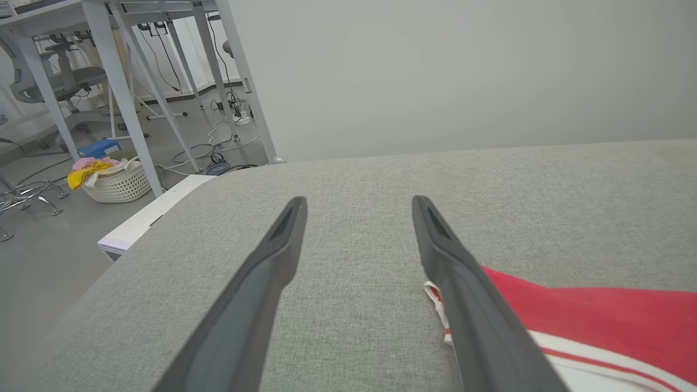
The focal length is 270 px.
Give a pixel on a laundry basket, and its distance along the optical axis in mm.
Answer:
(117, 182), 1095 mm

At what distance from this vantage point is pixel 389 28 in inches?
20.16

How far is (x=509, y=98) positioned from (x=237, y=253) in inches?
23.28

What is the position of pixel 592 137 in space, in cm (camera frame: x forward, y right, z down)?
(56.7, 54.1, -10.8)

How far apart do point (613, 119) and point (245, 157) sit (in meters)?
1.430

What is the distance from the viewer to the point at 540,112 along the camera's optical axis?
0.557 metres

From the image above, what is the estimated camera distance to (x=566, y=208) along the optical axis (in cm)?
25.4

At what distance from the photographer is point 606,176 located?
0.289 metres

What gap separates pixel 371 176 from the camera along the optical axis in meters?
0.361

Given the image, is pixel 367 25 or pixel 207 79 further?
pixel 207 79

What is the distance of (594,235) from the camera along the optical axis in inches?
8.75

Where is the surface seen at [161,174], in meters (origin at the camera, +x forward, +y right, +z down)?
(1.364, -0.974, -0.061)

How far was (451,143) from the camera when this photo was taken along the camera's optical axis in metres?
0.631

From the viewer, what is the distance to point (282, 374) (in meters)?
0.177

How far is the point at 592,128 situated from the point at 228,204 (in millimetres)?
737

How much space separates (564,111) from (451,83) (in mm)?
248

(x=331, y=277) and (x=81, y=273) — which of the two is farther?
(x=81, y=273)

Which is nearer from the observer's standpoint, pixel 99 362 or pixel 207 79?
pixel 99 362
